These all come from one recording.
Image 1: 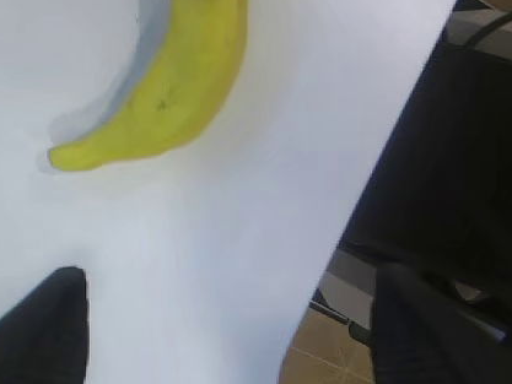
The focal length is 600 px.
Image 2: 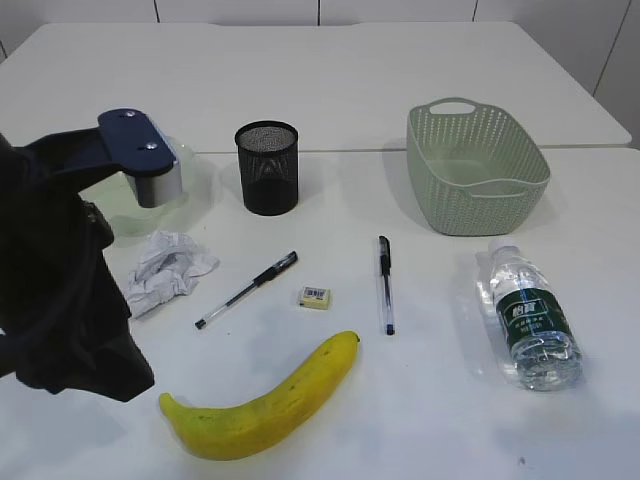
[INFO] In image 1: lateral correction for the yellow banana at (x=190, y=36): left
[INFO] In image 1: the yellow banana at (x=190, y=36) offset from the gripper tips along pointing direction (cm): 14.6
